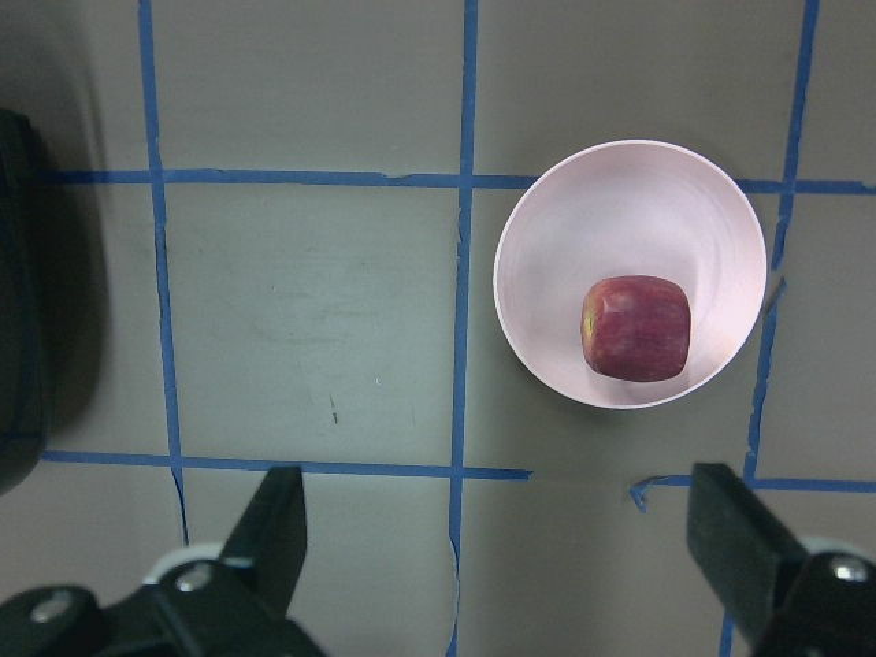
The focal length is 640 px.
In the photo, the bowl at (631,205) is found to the right of the gripper.
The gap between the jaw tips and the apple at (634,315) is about 284 millimetres.
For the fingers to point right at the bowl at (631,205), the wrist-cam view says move up.
